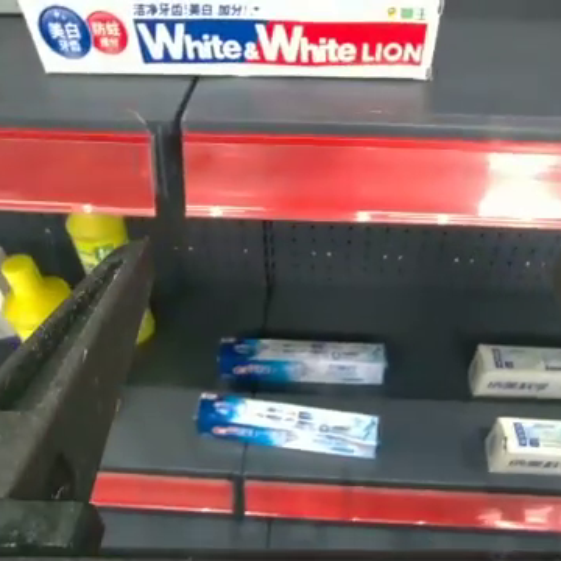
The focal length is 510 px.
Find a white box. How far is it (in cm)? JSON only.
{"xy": [536, 446], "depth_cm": 51.7}
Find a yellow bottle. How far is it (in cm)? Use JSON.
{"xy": [38, 295], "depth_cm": 47.6}
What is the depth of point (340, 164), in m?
0.243
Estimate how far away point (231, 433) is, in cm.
56.8
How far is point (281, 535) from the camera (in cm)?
57.7
